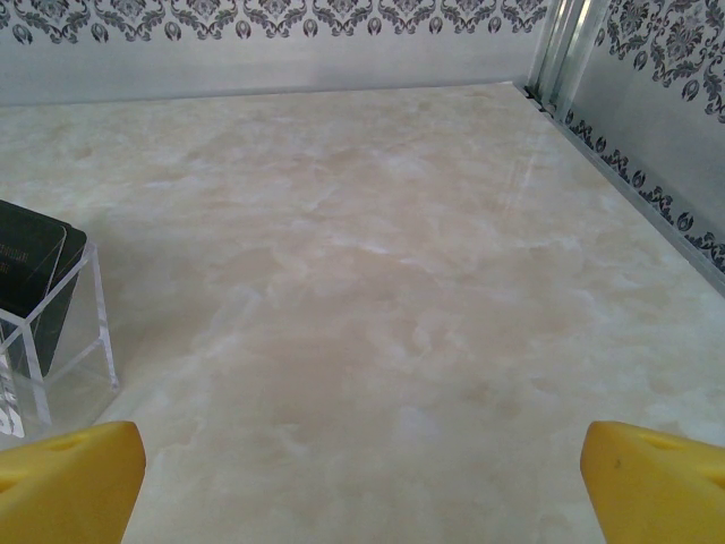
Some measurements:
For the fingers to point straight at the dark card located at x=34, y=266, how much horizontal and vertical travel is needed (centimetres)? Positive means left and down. [11.5, -0.8]
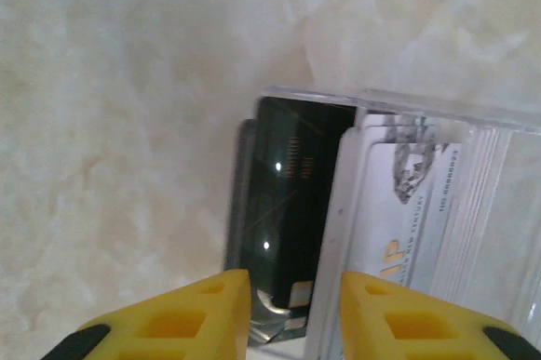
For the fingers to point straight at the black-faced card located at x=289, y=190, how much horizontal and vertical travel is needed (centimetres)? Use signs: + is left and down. [0.2, -0.6]
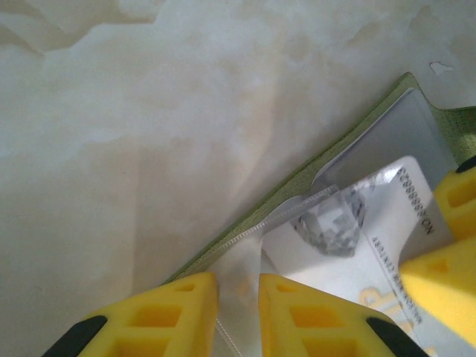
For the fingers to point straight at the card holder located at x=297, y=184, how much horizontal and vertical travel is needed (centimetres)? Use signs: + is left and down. [-2.3, -2.3]
